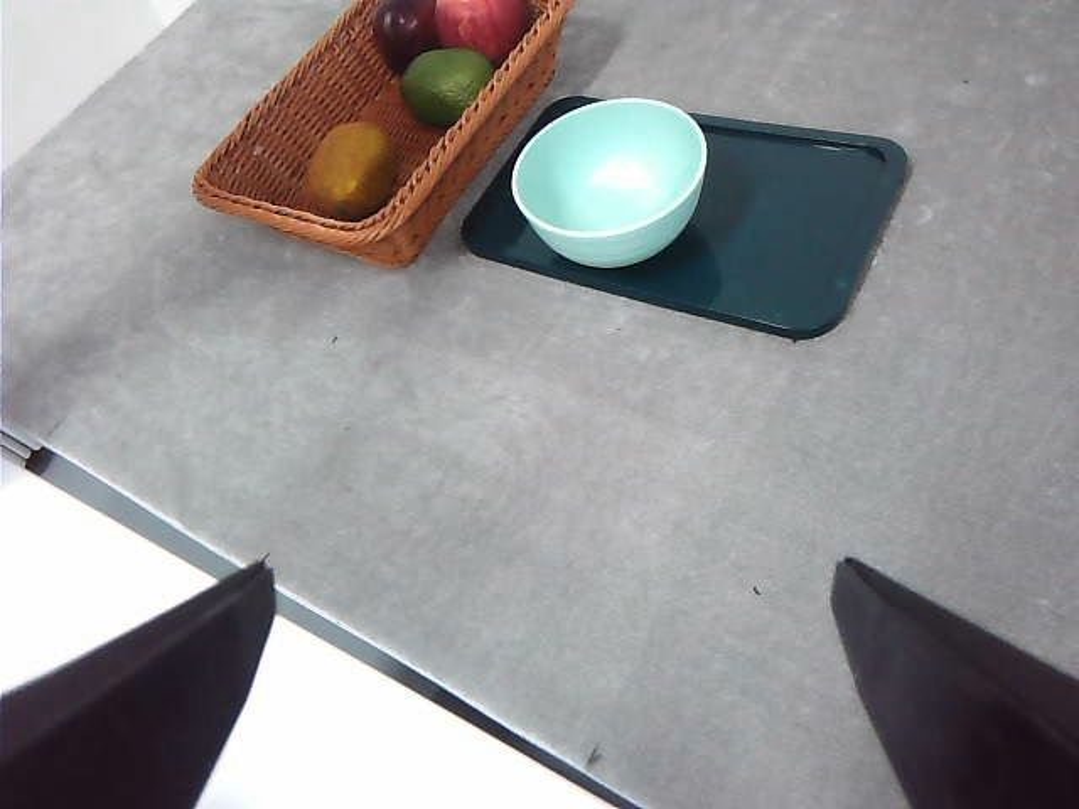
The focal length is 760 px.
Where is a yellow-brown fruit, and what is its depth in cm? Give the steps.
Location: (351, 166)
Edges: (311, 159), (394, 180)
Apparent span = sqrt((394 - 311)^2 + (180 - 159)^2) = 86 px
Physical span ≈ 6.1 cm
Depth = focal length * physical span / apparent span = 760 * 6.1 / 86 = 53.9 cm
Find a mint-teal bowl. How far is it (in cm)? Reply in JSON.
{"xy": [607, 179], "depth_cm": 51.5}
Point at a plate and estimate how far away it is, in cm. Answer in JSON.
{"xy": [793, 221], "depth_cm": 47.7}
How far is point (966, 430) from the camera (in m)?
0.383
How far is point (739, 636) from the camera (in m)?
0.356
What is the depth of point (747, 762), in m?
0.327
